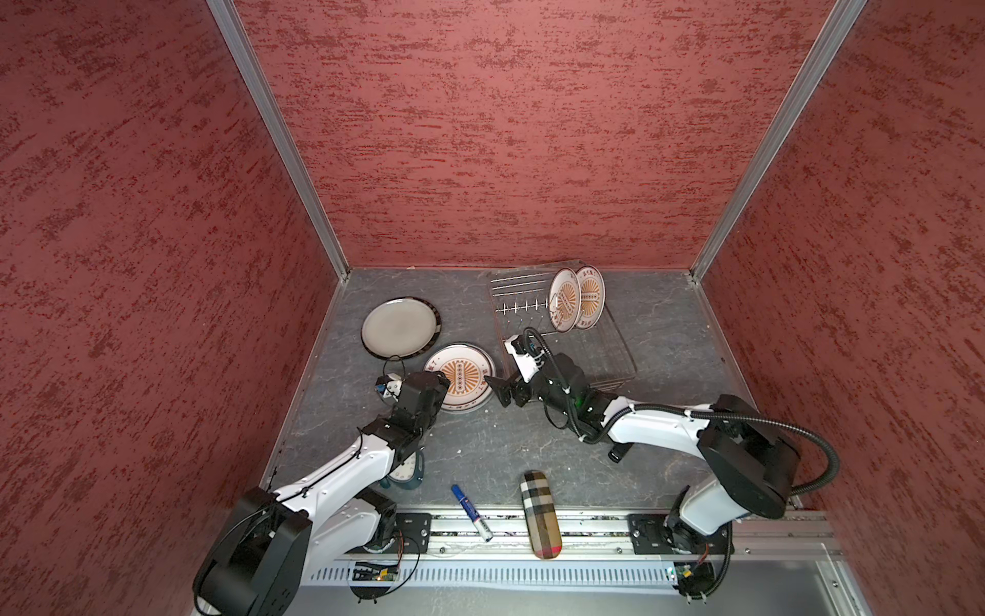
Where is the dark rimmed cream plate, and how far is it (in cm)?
(396, 328), 105.6 cm
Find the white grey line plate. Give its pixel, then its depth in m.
(403, 327), 1.057 m
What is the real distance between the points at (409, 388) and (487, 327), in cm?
45.2
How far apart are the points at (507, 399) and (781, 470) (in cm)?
44.9
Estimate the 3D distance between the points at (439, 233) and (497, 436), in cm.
63.4
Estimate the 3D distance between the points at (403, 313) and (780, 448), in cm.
91.1
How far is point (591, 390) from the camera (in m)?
0.697
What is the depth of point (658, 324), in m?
1.116
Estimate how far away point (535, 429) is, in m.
0.902
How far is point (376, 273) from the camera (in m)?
1.244
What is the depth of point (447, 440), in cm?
88.5
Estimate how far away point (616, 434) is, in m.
0.615
